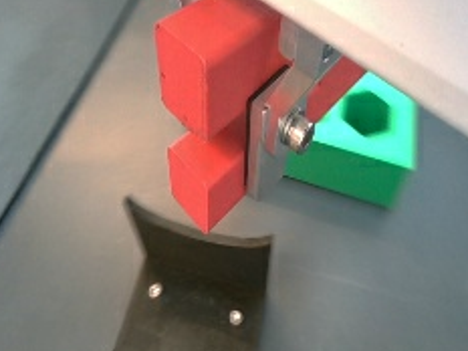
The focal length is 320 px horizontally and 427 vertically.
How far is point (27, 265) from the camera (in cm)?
31.5
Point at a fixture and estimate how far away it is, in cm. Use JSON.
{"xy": [190, 331], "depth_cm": 27.3}
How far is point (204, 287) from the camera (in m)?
0.290
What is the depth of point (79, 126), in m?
0.395
